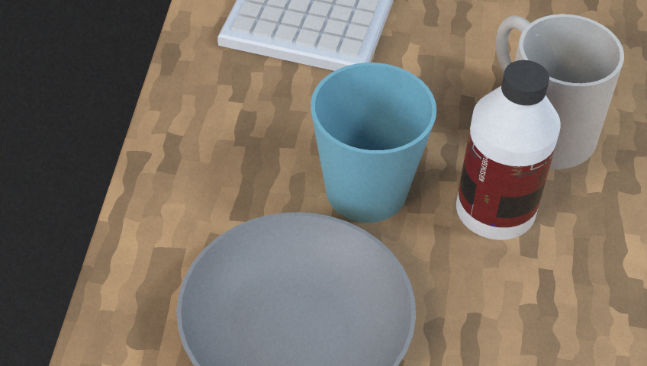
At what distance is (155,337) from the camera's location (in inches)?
29.69

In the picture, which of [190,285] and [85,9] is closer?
[190,285]

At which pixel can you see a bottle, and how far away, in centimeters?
(508, 154), 74.2 centimeters

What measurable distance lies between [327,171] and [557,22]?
0.217 meters

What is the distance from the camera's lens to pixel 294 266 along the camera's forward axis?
2.583ft

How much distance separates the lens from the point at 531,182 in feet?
2.520

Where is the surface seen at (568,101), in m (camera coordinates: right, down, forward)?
(0.180, -0.060, 0.802)

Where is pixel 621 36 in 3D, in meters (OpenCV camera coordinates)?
(0.261, -0.128, 0.961)

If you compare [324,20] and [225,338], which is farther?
[324,20]

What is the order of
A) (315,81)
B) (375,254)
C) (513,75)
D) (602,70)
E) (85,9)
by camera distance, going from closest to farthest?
(513,75)
(375,254)
(602,70)
(315,81)
(85,9)

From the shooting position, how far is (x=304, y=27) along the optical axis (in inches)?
36.78

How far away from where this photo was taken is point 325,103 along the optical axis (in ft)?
2.610

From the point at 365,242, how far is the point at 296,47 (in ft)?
0.720

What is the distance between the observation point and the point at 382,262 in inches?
30.32

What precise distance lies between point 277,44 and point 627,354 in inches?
15.02

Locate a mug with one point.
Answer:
[571, 62]

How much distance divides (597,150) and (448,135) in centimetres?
11.9

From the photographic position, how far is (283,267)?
2.581 ft

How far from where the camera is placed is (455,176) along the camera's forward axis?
0.853 meters
